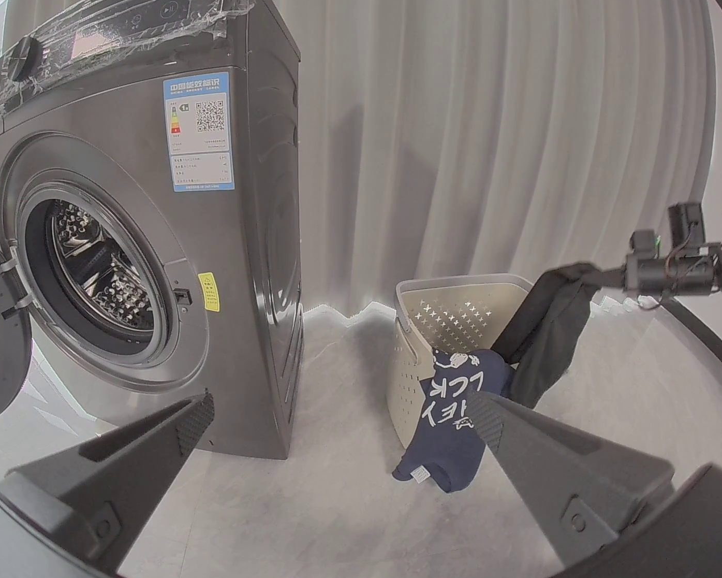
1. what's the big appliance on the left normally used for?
washing clothes
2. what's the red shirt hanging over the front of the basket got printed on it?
the shirt hanging over the basket is navy blue, not red, and it has white lettering on it.
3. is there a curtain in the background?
yes, there's a pale pleated curtain behind everything.
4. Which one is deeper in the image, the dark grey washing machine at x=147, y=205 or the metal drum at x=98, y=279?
Of the metal drum at x=98, y=279 and the dark grey washing machine at x=147, y=205, the one with the larger depth is the metal drum.
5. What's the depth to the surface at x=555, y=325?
The surface at x=555, y=325 sits 37.1 centimetres from the camera.
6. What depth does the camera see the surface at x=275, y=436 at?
From the lens, the surface at x=275, y=436 is about 47.9 centimetres away.
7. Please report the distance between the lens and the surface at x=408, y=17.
The surface at x=408, y=17 sits 55.1 centimetres from the camera.
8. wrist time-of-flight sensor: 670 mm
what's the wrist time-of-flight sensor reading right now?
670 mm
